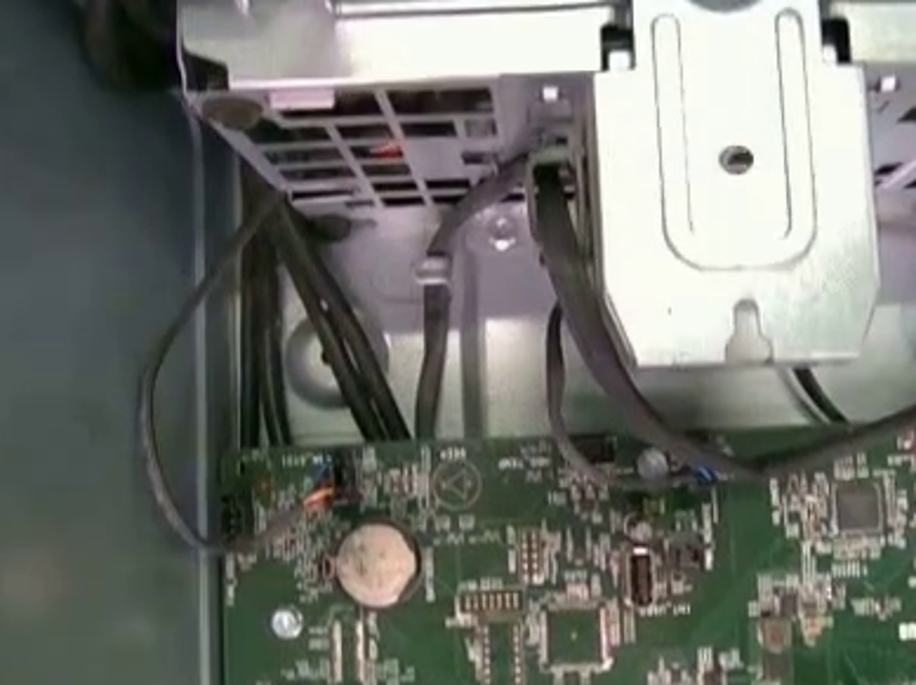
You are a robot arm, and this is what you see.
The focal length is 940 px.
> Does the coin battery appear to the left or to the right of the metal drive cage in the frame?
left
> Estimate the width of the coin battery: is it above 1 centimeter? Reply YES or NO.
YES
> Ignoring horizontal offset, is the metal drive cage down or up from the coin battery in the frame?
up
